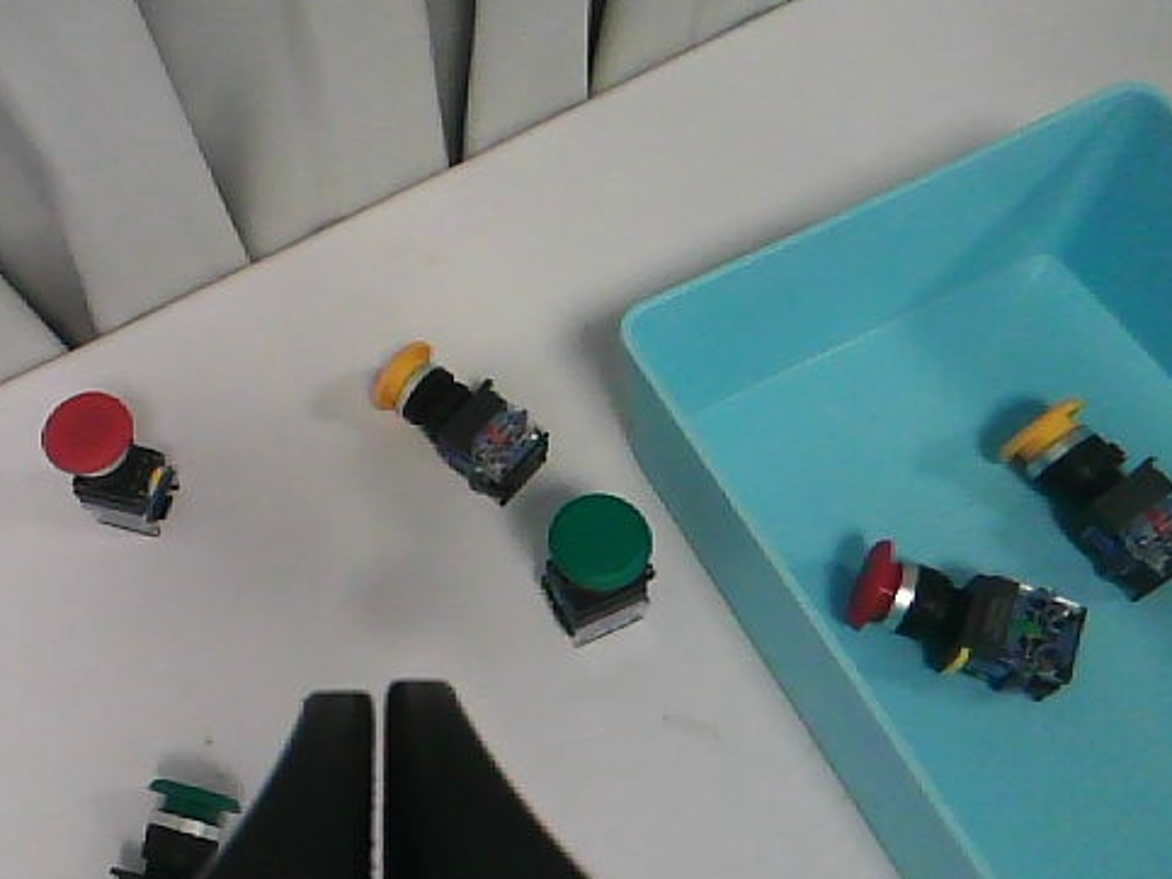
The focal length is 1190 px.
Looking at the red button at <88, 433>, how wide is it in centimeters? Tell me briefly.
=> Probably around 3.7cm.
how far is it the red button at <88, 433> to the box at <833, 387>
[centimeters] Tell me briefly.
=> About 32.5cm.
camera to the box at <833, 387> distance pls
[centimeters] Tell me briefly.
=> 53.3cm from the camera.
